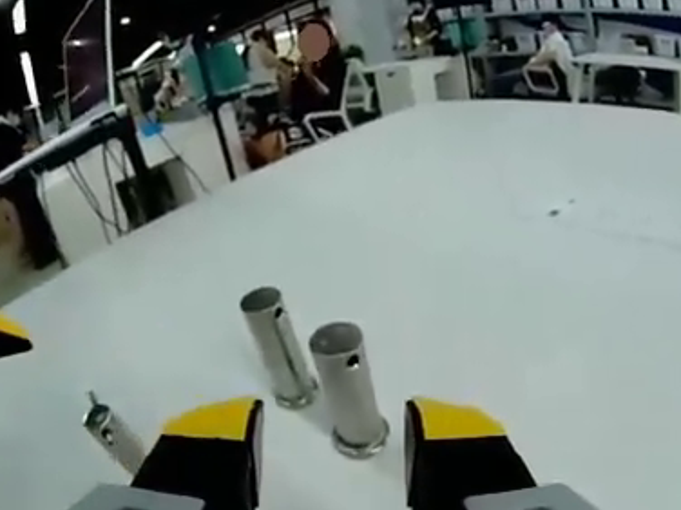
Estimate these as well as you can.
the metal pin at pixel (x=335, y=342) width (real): 0.017 meters
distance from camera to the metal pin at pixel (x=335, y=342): 0.129 meters
